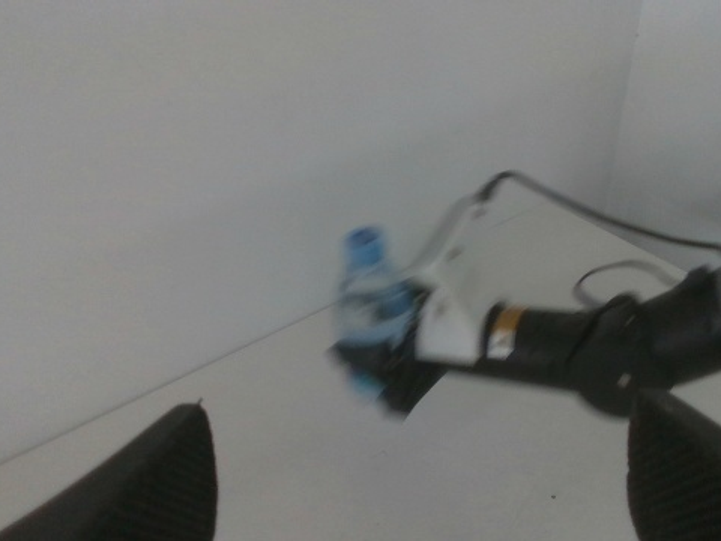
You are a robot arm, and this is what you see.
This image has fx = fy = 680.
Operator: Distance from pixel <320, 206> to pixel <709, 404> (metres)? A rough figure will do.
Robot: About 0.43 m
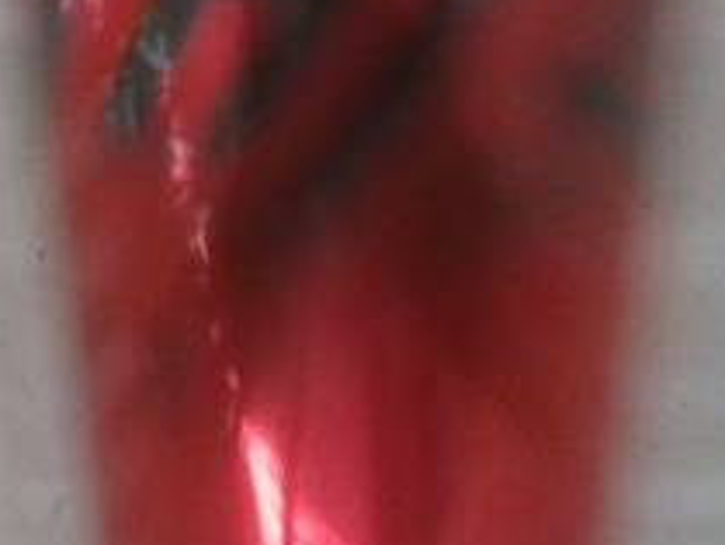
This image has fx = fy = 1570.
Operator: Distance from pixel <32, 5> to pixel <258, 178> (metres)? A rough figure will do.
Robot: About 0.04 m
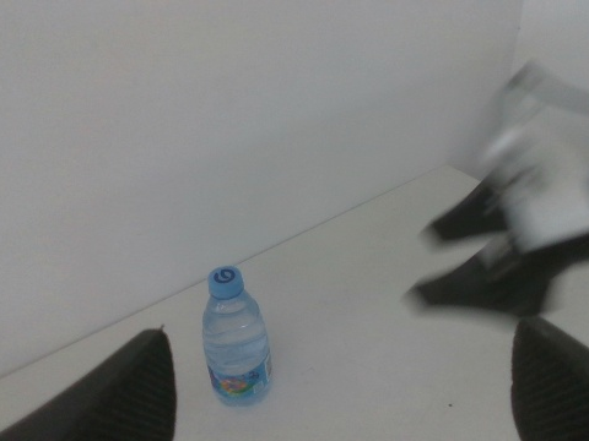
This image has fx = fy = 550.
Operator: Distance from pixel <583, 370> to pixel <498, 387> (metres)? A rough figure will do.
Robot: About 0.54 m
